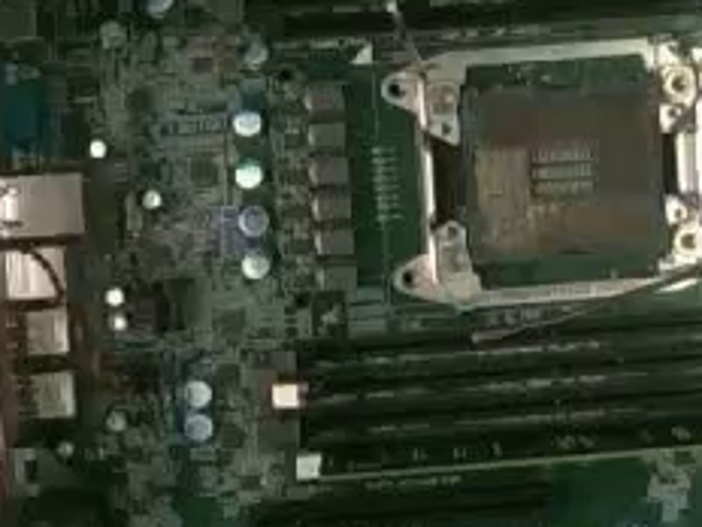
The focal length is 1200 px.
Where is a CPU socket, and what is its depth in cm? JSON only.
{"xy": [582, 177], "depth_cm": 35.2}
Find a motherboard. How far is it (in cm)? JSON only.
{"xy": [546, 237], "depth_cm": 35.2}
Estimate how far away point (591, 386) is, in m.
0.35
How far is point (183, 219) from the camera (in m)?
0.35
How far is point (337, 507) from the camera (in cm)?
35.1
